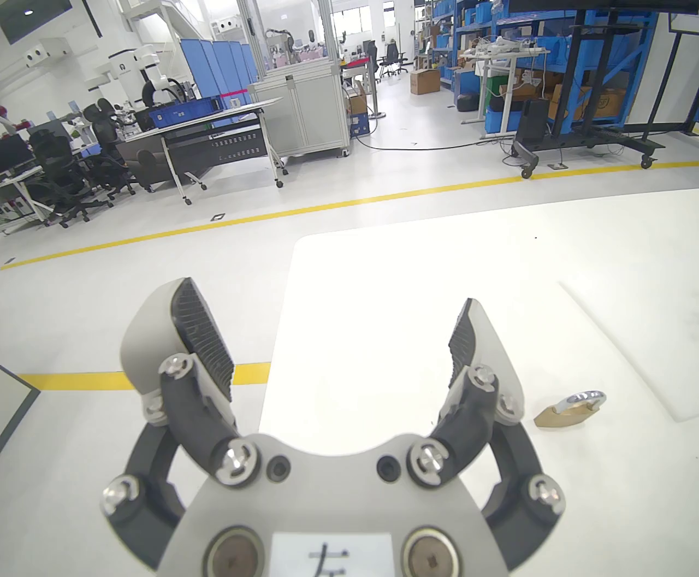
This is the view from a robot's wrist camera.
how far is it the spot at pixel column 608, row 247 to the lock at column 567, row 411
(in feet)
Roughly 1.0 ft.

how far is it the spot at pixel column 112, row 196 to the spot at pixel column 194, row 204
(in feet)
Roughly 6.6 ft.

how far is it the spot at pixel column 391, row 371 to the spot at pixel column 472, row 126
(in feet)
Roughly 12.6 ft.

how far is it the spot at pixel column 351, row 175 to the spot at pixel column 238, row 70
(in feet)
Roughly 19.1 ft.

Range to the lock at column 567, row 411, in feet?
Roughly 0.7 ft.

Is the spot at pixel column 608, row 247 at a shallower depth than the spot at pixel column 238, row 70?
Yes.

